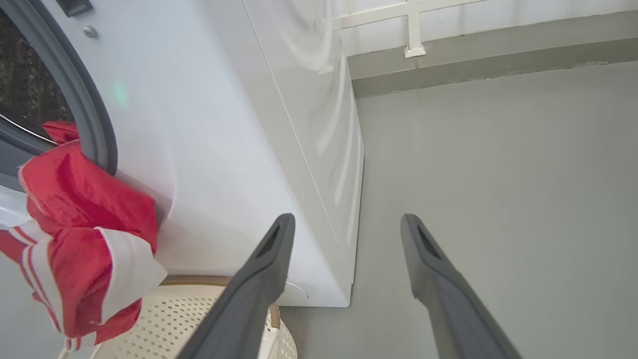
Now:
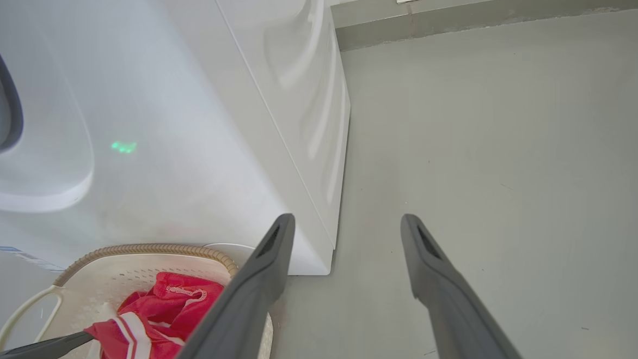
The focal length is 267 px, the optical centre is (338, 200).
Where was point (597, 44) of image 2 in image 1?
[589, 96]
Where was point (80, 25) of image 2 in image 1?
[193, 125]
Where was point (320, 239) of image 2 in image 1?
[342, 274]
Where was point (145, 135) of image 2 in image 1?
[218, 194]
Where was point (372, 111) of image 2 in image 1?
[384, 156]
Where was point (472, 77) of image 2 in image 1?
[475, 126]
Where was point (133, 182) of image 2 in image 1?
[197, 226]
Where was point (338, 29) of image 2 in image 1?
[353, 80]
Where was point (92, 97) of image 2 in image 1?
[186, 168]
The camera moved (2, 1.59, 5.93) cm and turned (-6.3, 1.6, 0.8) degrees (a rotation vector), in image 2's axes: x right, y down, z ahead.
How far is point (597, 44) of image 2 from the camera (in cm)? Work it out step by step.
Match in image 1: (589, 96)
Lens distortion: too large to triangulate
Depth by eye ~ 64.1 cm
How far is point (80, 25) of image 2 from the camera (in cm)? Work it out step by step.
Match in image 1: (193, 125)
Lens distortion: too large to triangulate
Depth by eye ~ 13.6 cm
